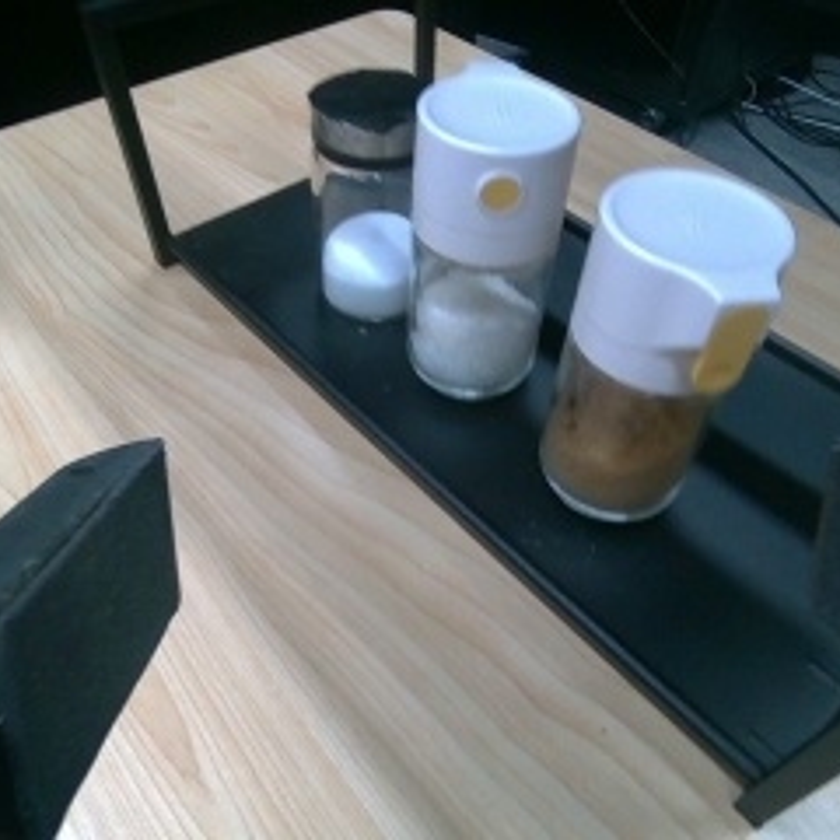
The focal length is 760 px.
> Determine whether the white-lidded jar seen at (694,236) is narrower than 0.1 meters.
Yes
